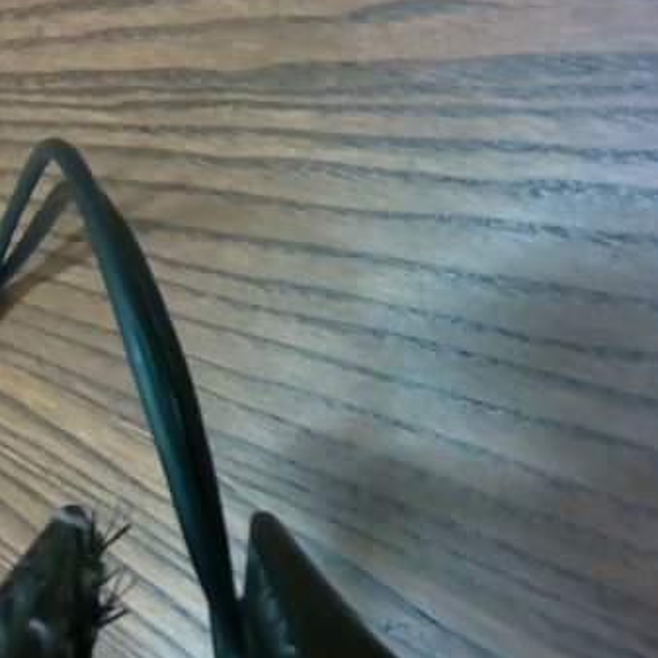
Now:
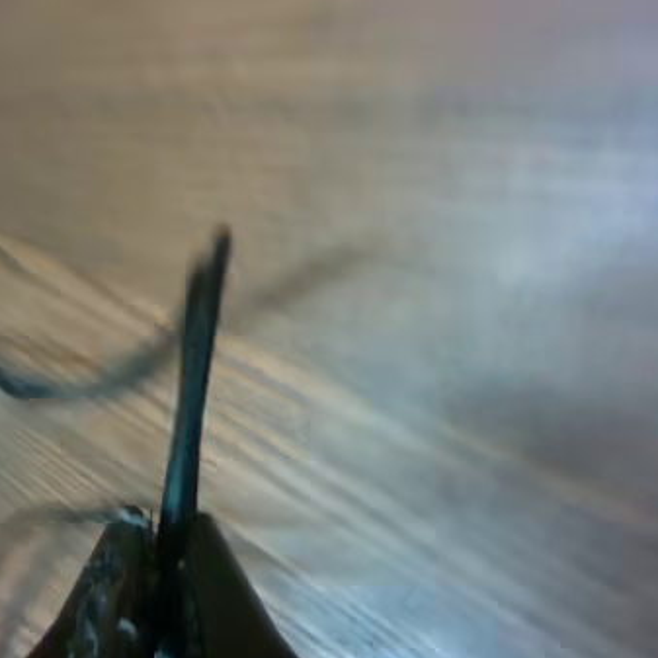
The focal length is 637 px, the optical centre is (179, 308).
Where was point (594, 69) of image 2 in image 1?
[471, 28]
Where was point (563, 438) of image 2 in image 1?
[439, 533]
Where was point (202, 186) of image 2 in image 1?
[8, 189]
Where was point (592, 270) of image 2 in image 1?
[473, 299]
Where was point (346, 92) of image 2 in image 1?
[173, 67]
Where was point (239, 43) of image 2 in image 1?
[52, 9]
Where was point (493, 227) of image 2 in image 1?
[348, 240]
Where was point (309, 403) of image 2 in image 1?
[126, 474]
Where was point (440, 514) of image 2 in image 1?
hidden
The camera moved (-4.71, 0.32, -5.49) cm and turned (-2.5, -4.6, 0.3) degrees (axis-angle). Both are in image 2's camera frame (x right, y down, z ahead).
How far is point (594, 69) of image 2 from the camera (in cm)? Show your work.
Same point in image 1: (471, 28)
Lens distortion: small
Without the rotation = (471, 28) rotated by (2.5, 4.6, -0.3) degrees = (541, -20)
Disparity in y = -20 - 69 = -89 px
Pixels from centre = -20 - 308 = -328 px
Depth = (focal length * move down - pixels from centre * move ahead) / disparity = (637 * 0.32 - (-328) * (-5.49)) / (-89) = (203.84 - 1800.72) / (-89) = -1596.88 / (-89) = 17.9 cm
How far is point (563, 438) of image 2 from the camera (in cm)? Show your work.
Same point in image 1: (439, 533)
Lens distortion: small
Without the rotation = (439, 533) rotated by (2.5, 4.6, -0.3) degrees = (498, 508)
Disparity in y = 508 - 438 = 70 px
Pixels from centre = 508 - 308 = 200 px
Depth = (focal length * move down - pixels from centre * move ahead) / disparity = (637 * 0.32 - 200 * (-5.49)) / 70 = (203.84 - (-1098)) / 70 = 1301.84 / 70 = 18.6 cm
